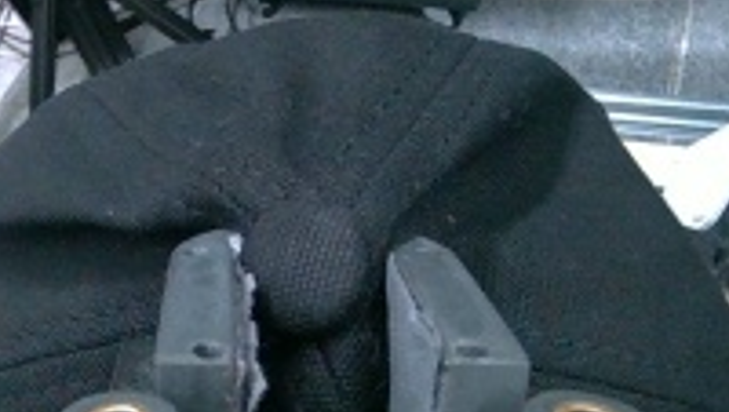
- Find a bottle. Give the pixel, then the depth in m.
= Not in the image.
- How far is the spot at pixel [698, 406] located from the spot at pixel [373, 253]? Report lengths in m. Roughly is fine. Digits only.
= 0.04
- please estimate depth for the little top button
Report lengths in m. Roughly is fine. Digits only.
= 0.11
- Straight-line distance, the spot at pixel [574, 49] to the black cap at [56, 267]? Report lengths in m. Roughly is fine. Digits only.
= 1.52
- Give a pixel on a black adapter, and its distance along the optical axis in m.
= No black adapter visible.
